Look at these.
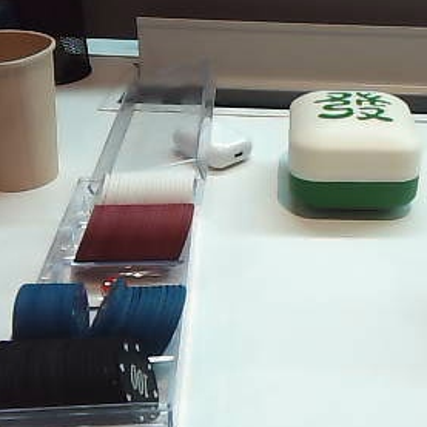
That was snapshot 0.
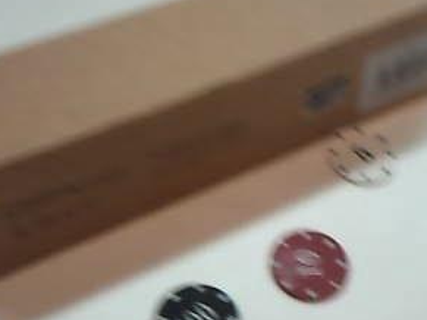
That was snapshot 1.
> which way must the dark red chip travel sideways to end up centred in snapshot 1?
left
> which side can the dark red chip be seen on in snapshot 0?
left
